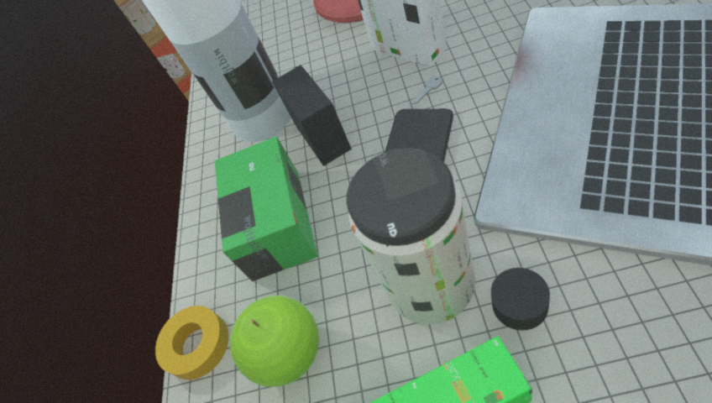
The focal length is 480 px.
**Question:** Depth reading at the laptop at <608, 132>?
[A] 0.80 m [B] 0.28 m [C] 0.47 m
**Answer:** [C] 0.47 m

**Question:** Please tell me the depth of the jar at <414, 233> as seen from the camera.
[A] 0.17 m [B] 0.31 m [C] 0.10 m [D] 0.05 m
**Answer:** [B] 0.31 m

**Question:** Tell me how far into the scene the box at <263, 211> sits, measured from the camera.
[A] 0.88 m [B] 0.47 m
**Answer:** [B] 0.47 m

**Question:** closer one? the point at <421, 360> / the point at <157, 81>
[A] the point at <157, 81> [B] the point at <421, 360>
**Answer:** [B] the point at <421, 360>

